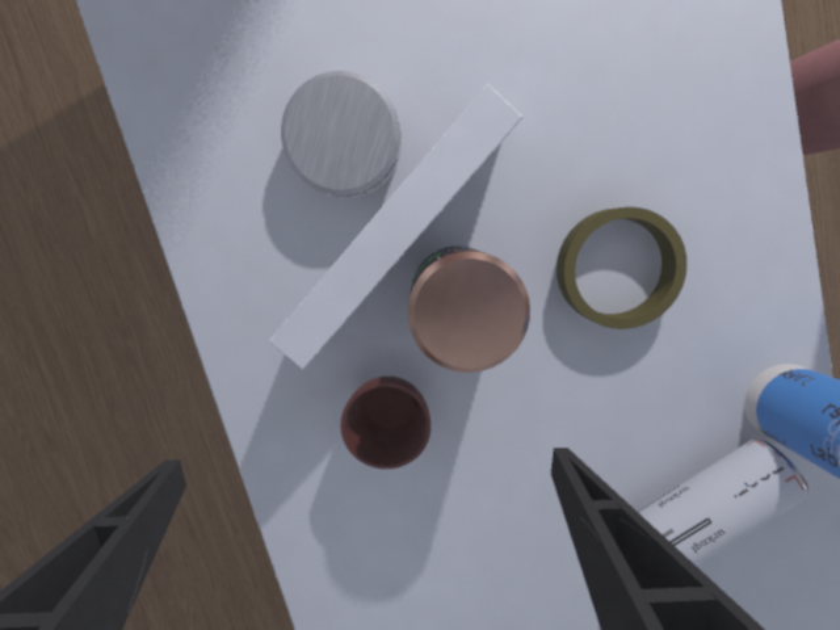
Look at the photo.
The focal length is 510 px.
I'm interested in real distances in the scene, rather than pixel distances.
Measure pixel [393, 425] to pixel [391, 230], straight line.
approx. 7.1 inches
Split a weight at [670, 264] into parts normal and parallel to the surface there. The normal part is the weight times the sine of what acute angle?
approx. 1°
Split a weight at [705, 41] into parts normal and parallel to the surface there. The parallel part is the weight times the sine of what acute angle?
approx. 0°
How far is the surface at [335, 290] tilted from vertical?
approx. 90°
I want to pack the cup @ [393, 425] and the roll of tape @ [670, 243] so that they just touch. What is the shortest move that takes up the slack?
approx. 5.3 inches
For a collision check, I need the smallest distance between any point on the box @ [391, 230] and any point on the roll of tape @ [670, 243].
approx. 3.4 inches
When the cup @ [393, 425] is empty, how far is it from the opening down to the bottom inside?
approx. 1.9 inches
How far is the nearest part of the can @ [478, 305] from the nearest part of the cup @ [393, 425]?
approx. 1.5 inches
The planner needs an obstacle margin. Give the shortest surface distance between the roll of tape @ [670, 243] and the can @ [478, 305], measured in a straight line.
approx. 1.7 inches
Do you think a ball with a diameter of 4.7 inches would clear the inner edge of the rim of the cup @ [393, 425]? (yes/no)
no
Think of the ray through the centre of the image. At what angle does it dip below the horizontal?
approx. 80°
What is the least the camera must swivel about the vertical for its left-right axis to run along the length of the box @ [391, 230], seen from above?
approx. 49°
